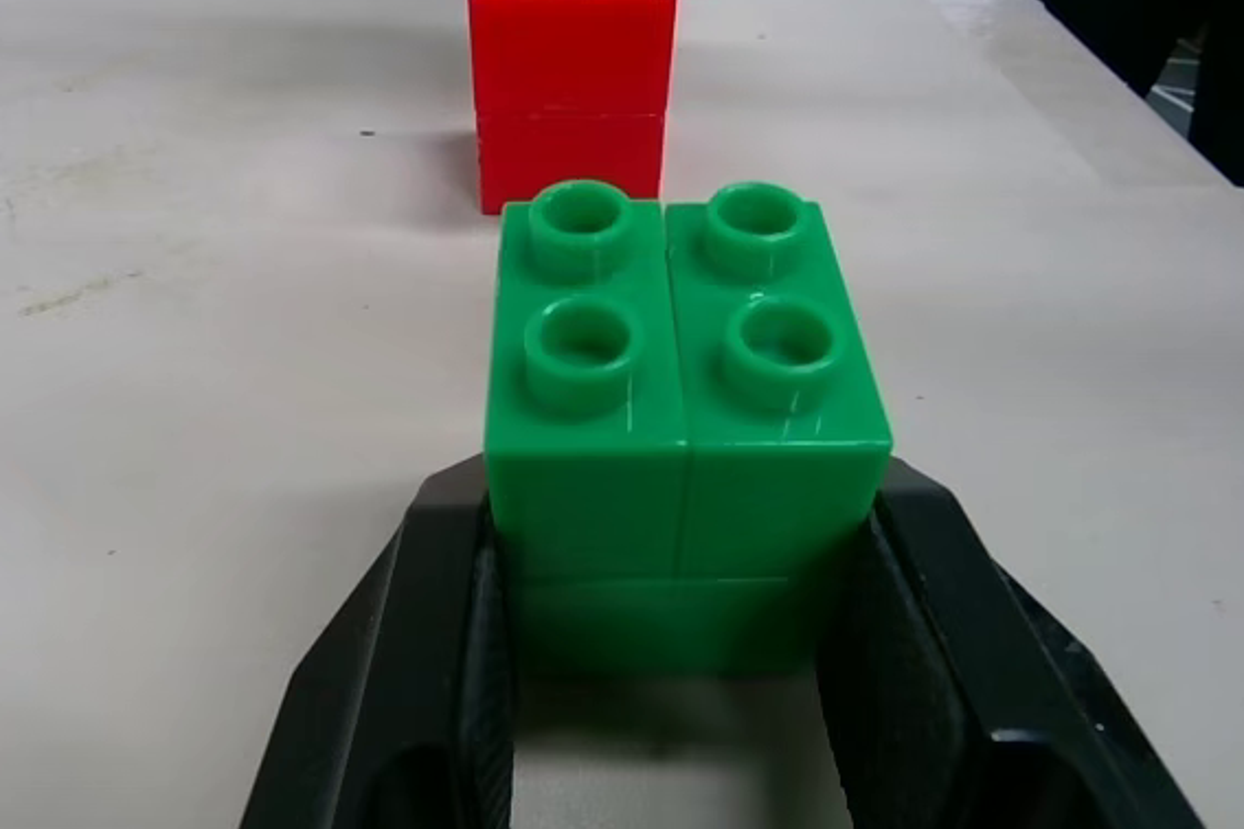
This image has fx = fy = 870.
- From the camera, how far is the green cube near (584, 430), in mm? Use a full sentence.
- The green cube near (584, 430) lies at roughly 71 millimetres from the camera.
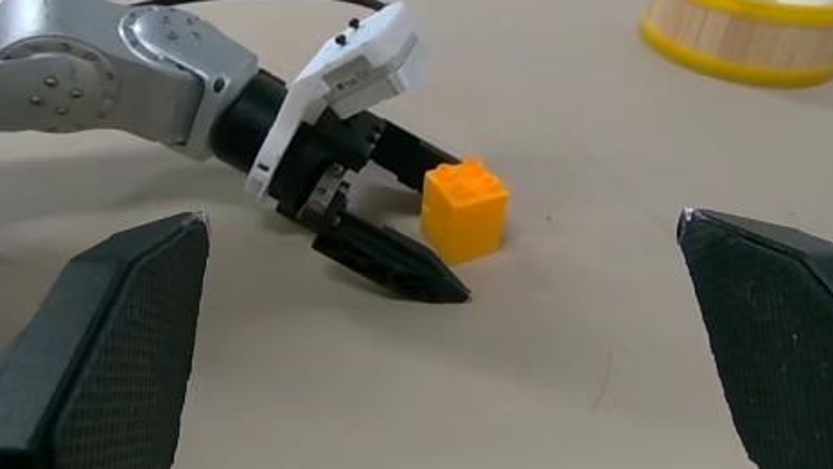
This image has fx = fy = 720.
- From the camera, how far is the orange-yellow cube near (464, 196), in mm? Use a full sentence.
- The orange-yellow cube near (464, 196) lies at roughly 336 millimetres from the camera.
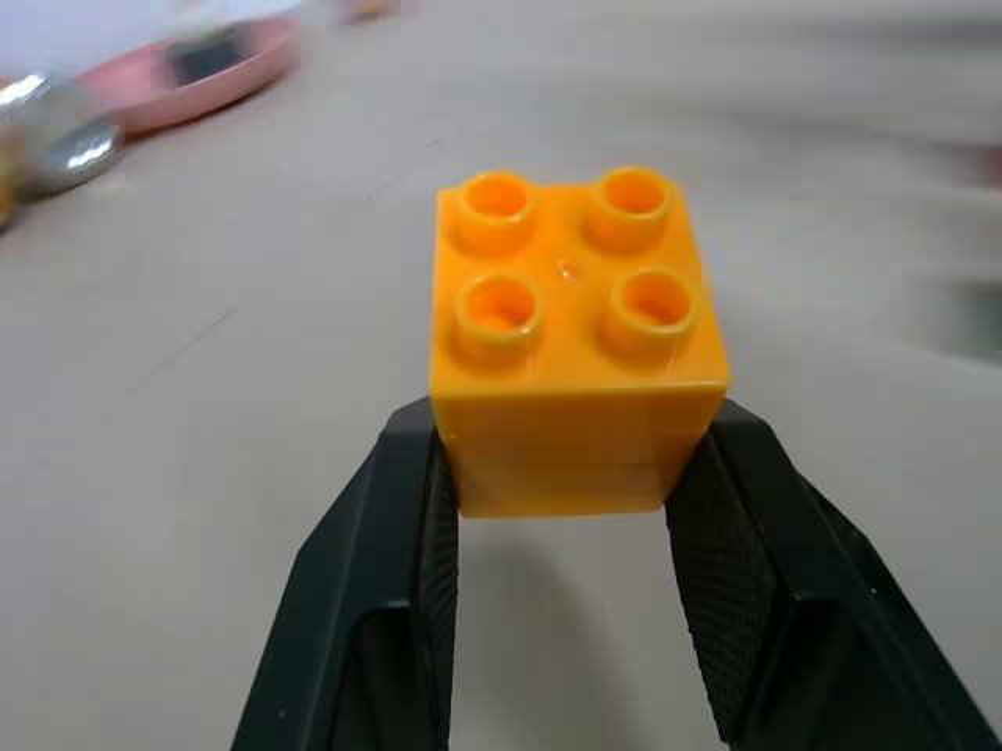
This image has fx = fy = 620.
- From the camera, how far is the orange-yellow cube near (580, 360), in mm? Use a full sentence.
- The orange-yellow cube near (580, 360) lies at roughly 71 millimetres from the camera.
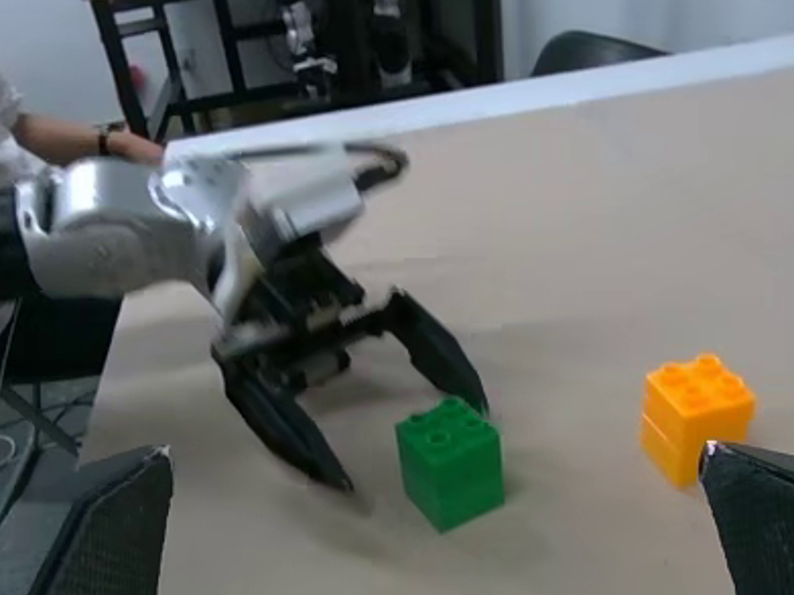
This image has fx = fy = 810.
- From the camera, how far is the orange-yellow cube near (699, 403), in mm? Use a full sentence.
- The orange-yellow cube near (699, 403) lies at roughly 307 millimetres from the camera.
